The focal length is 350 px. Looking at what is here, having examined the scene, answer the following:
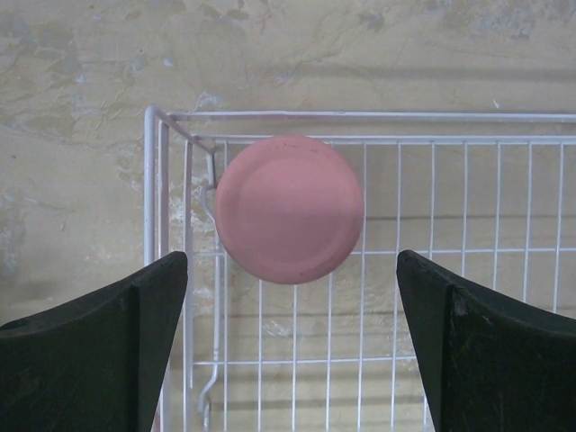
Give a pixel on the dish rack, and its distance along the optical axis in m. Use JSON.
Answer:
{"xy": [468, 117], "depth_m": 0.320}

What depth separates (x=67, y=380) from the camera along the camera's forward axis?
7.2cm

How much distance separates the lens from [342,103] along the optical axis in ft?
1.03

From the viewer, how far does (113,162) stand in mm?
305

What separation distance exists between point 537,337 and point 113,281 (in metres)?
0.32

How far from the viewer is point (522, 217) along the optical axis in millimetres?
326

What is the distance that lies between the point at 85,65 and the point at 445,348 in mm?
346

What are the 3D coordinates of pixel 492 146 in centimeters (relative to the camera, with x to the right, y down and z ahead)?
(18.3, -6.9, 32.2)

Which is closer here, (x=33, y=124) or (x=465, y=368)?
(x=465, y=368)

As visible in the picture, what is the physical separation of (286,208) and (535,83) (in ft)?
1.03

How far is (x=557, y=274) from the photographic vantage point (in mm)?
327

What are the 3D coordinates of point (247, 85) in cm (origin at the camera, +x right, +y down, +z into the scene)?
(-4.1, -11.8, 30.9)

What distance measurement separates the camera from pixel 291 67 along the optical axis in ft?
1.02

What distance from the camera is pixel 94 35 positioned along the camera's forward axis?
0.30 metres

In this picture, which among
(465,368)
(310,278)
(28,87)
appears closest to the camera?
(465,368)

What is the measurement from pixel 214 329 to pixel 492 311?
273mm

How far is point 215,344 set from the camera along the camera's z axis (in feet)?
1.04

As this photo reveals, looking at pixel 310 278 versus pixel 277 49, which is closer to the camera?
pixel 310 278
